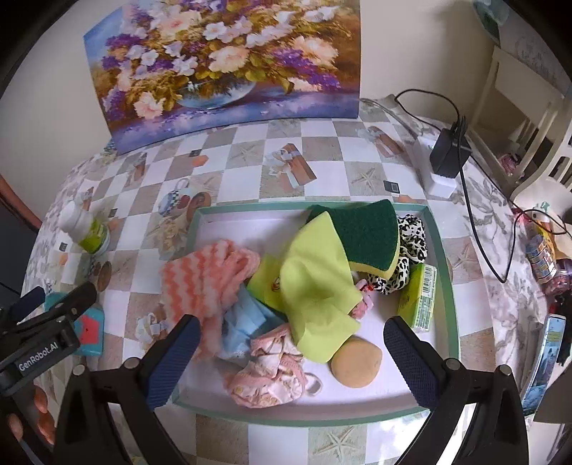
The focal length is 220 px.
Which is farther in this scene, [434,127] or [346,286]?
[434,127]

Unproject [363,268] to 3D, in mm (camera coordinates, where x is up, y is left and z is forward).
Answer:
(-16, -68, 197)

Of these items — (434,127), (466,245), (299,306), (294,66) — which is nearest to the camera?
(299,306)

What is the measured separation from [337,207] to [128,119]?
0.522 metres

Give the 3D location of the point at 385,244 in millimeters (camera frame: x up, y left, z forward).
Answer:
(7, -84, 181)

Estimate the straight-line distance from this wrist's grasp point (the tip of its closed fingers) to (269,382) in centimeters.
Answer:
8.6

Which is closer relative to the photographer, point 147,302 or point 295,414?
point 295,414

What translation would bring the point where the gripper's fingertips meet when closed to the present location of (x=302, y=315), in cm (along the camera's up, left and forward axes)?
(-1.4, -0.9, 4.1)

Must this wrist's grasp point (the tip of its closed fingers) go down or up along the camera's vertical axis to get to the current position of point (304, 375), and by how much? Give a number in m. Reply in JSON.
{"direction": "down", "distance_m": 0.074}

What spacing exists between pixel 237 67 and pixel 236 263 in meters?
0.370

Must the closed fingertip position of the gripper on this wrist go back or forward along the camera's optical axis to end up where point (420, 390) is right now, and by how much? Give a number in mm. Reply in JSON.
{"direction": "back", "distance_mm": 67}

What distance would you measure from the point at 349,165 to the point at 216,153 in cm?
22.9

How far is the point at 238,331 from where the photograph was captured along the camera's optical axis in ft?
0.594

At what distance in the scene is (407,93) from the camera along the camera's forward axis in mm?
365

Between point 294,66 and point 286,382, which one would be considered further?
point 294,66

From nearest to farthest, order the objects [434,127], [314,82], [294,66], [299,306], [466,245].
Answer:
[299,306], [466,245], [294,66], [314,82], [434,127]

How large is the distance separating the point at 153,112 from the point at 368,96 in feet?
1.630

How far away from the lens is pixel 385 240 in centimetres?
18.2

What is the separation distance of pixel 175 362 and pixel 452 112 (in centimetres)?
69.7

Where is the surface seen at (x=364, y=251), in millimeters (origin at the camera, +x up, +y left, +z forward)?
(0, -66, 187)

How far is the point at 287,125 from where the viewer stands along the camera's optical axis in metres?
0.369

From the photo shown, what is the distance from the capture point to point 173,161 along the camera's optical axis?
356mm

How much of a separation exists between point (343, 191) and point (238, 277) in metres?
0.187

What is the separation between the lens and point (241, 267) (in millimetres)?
192

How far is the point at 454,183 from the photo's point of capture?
0.844 feet

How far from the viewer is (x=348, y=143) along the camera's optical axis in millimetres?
330

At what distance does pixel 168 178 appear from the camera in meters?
0.336
